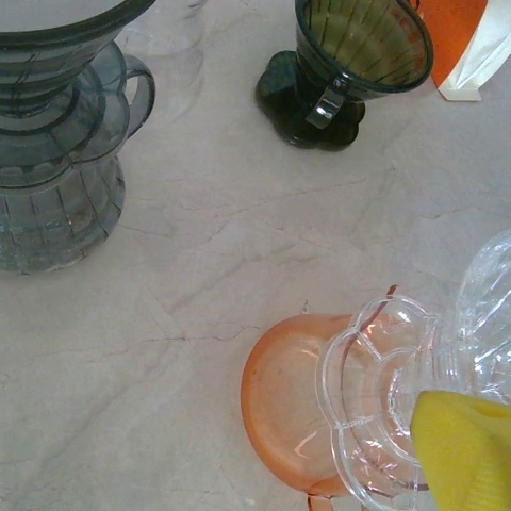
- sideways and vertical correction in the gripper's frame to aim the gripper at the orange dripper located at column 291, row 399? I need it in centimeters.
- Aligning the claw with the orange dripper located at column 291, row 399 in the gripper's own frame takes 5.7 cm to the right and 12.2 cm down.
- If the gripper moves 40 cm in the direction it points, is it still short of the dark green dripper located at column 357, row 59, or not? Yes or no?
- No.
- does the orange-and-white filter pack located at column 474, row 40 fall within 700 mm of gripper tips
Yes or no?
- Yes.
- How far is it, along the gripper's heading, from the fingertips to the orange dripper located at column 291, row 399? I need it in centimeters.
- 12.7 cm.
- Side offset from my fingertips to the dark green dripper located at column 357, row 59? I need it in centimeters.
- Approximately 12.5 cm to the right.
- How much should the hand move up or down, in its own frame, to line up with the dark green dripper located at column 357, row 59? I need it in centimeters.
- In the gripper's frame, the vertical correction needed to align with the dark green dripper located at column 357, row 59 is 6.9 cm up.
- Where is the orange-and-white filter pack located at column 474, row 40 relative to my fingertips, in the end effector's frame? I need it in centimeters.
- In the end effector's own frame, reaching the orange-and-white filter pack located at column 474, row 40 takes a move of 24.9 cm to the right, 8.4 cm up and 35.3 cm forward.
